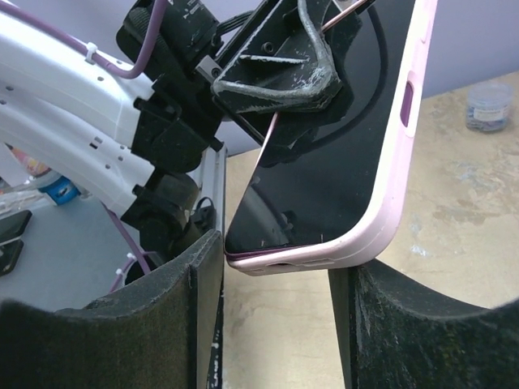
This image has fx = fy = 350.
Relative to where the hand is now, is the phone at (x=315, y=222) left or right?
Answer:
right
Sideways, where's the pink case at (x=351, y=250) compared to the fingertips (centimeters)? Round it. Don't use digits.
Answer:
two centimetres to the right
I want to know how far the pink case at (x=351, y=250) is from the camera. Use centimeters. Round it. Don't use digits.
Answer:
nine centimetres
